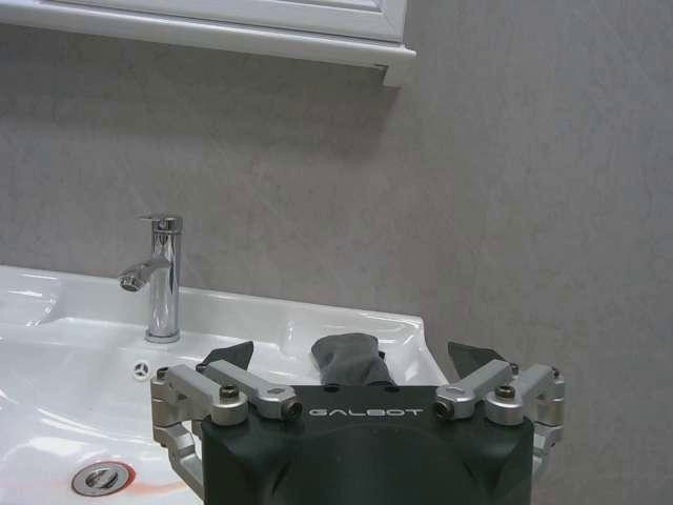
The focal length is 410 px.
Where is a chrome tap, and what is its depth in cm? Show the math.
Pixel: (161, 276)
Opposite edges: (148, 339), (151, 217)
Size in the image = sqrt((151 - 148)^2 + (339 - 217)^2) = 122 px
Actual size ≈ 18.2 cm
Distance = focal length * actual size / size in the image = 410 * 18.2 / 122 = 61.2 cm
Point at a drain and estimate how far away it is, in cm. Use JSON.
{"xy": [101, 479], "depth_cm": 48.2}
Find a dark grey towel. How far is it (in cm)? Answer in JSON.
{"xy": [349, 361], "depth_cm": 50.7}
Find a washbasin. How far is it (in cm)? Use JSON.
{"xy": [63, 348], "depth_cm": 56.1}
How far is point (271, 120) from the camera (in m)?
0.638
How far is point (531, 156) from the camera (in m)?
0.641
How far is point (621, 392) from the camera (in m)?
0.677
